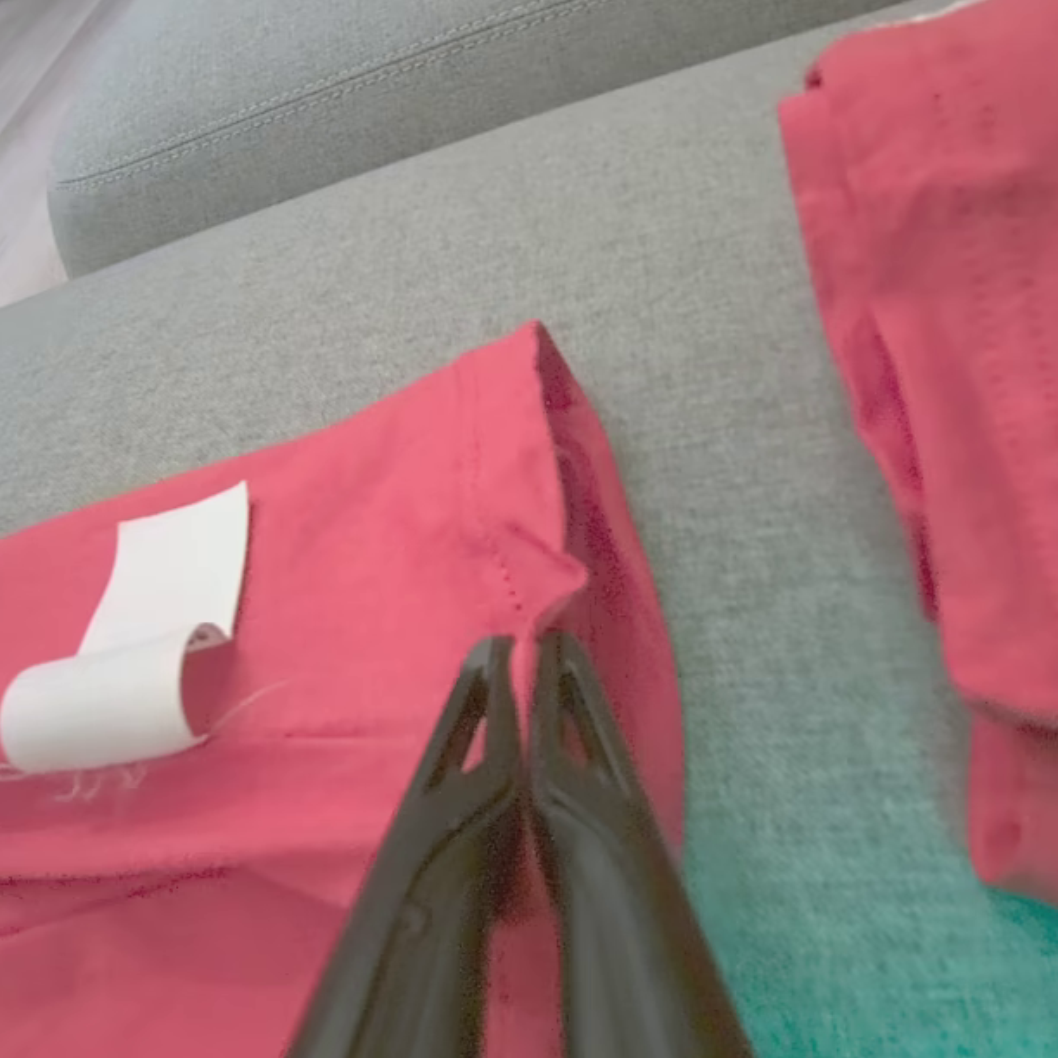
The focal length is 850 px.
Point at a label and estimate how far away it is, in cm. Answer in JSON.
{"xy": [135, 666], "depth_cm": 11.9}
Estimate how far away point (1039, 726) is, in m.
0.091
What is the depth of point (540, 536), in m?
0.114
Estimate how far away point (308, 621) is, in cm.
12.5
